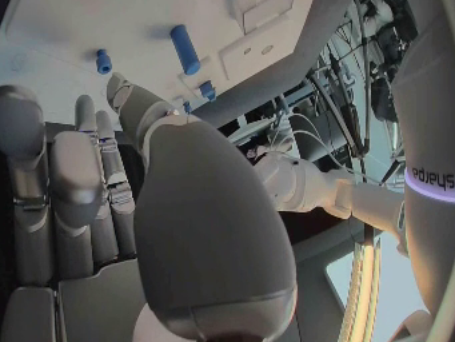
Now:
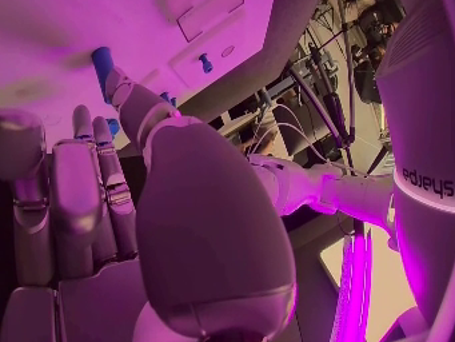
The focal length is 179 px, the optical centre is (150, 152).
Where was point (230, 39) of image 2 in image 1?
[270, 39]
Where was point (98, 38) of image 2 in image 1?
[176, 16]
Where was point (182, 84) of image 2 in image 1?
[224, 75]
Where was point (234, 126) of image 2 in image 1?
[249, 130]
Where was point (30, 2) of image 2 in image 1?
out of view
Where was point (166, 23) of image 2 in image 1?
[228, 15]
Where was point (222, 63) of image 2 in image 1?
[260, 60]
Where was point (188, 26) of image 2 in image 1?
[248, 20]
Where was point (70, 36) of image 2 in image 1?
[156, 8]
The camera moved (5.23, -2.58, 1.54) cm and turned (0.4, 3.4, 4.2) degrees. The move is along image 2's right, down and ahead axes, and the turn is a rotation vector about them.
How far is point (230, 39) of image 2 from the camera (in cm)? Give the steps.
In image 1: (270, 39)
Lens distortion: too large to triangulate
Depth by eye ~ 21.9 cm
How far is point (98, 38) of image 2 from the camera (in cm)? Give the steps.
In image 1: (176, 16)
Lens distortion: too large to triangulate
Depth by eye ~ 13.7 cm
